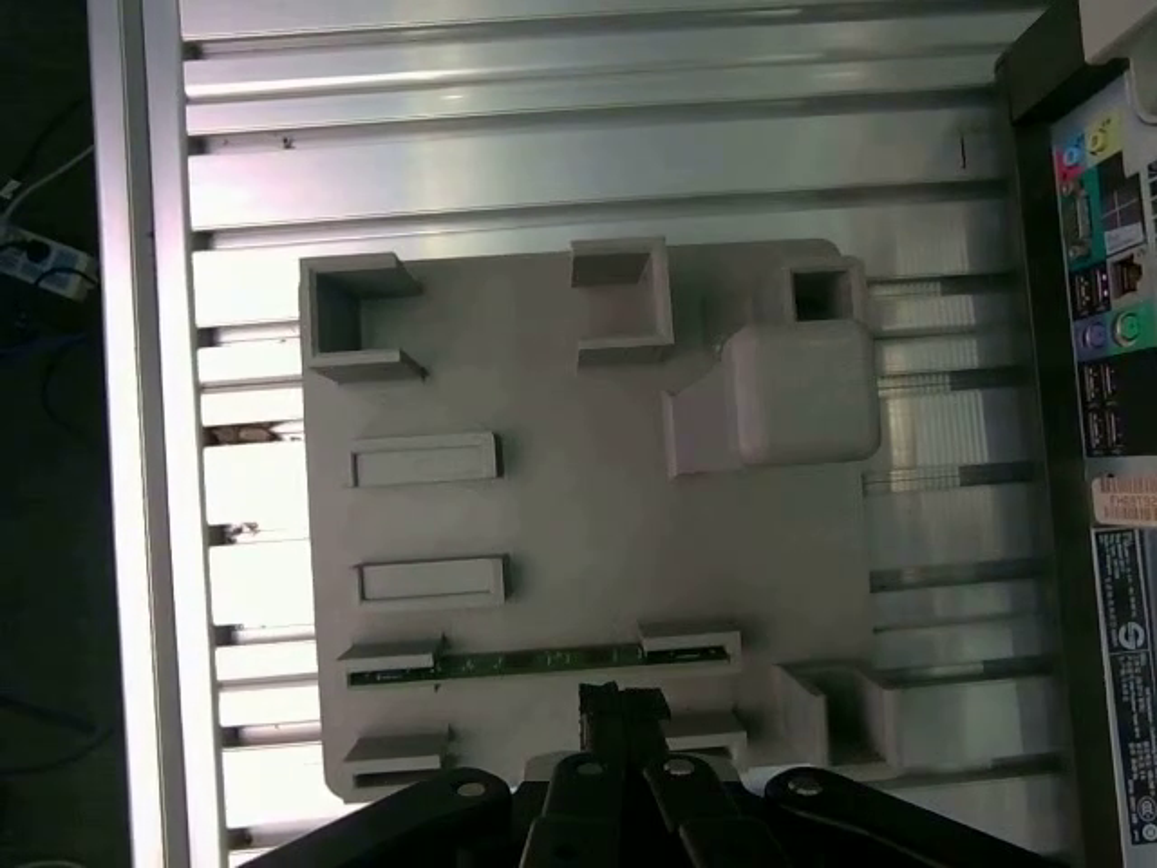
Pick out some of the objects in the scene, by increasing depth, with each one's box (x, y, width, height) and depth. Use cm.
- green memory module: [349, 644, 380, 43], 26.0 cm
- gray plastic board: [304, 242, 566, 557], 27.9 cm
- white power strip: [0, 226, 99, 76], 108.7 cm

